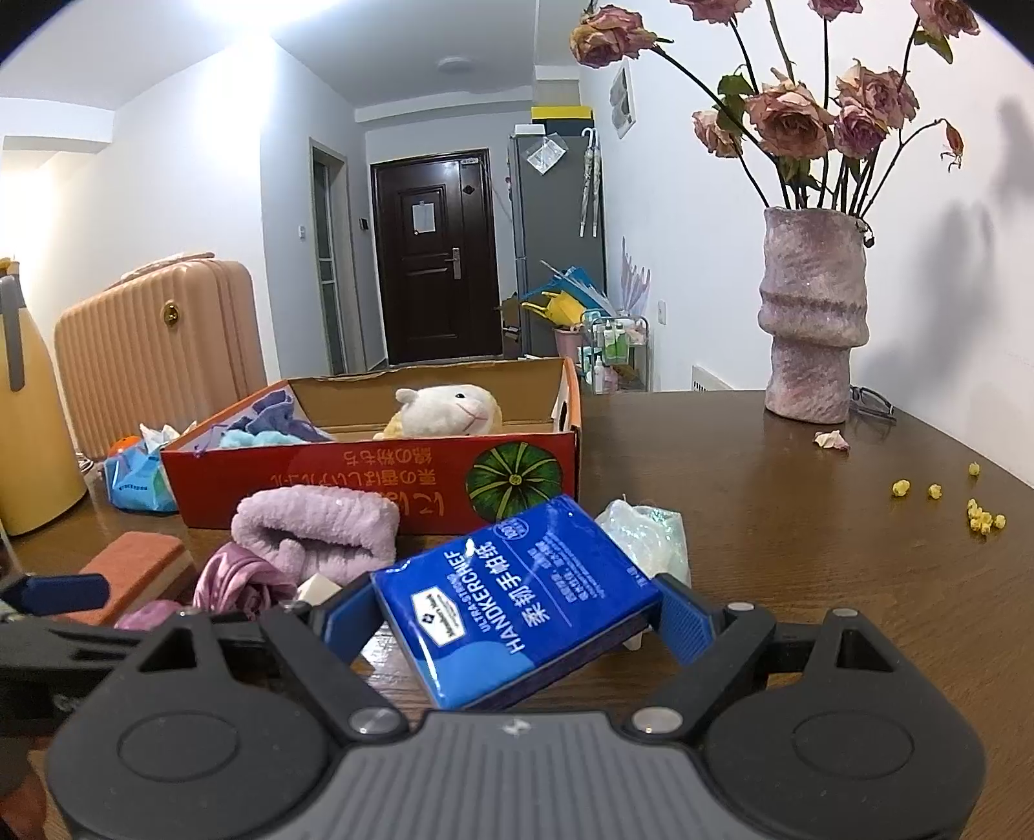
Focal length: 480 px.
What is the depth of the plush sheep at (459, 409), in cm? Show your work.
Real span ≈ 7.5 cm
Edge pixels: (394, 413), (501, 408)
Span in the image = √((501 - 394)² + (413 - 408)²) = 107 px
Distance = focal length · real span / span in the image = 480 · 7.5 / 107 = 33.6 cm
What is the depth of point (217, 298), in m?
0.454
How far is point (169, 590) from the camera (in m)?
0.241
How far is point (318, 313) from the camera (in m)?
3.112
